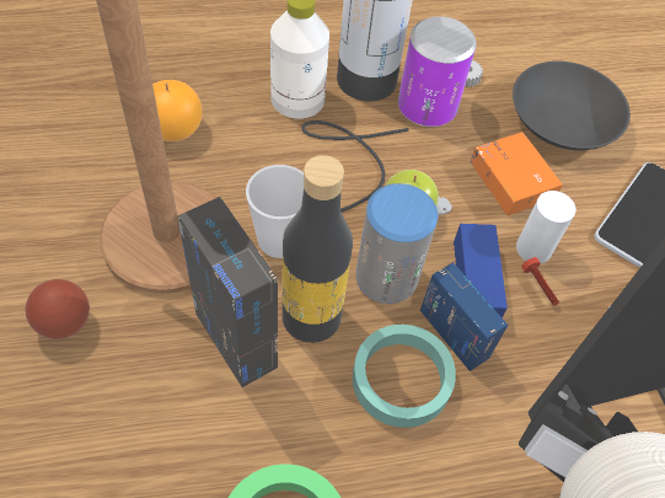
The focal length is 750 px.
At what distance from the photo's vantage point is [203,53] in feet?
3.118

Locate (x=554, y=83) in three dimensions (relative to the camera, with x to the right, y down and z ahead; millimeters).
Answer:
(281, -209, 944)

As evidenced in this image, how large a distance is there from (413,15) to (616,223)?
0.398 m

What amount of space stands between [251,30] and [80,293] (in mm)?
445

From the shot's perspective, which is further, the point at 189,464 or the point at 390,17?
the point at 390,17

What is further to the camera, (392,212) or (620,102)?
(620,102)

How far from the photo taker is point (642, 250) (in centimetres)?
81.7

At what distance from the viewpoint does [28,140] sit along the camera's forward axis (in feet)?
2.807

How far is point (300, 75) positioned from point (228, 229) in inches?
11.89

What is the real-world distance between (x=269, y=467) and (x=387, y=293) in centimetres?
20.8

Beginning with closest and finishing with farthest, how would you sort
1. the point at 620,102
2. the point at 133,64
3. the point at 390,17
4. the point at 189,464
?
1. the point at 133,64
2. the point at 189,464
3. the point at 390,17
4. the point at 620,102

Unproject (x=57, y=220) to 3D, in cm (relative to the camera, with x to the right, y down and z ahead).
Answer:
(-29.1, -3.0, 79.9)

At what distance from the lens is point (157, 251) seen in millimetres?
770

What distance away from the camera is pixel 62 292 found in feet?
2.268

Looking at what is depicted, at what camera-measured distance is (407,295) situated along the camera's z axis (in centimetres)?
76.4

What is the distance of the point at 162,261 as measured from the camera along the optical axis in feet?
2.506

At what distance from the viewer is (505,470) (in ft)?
2.235
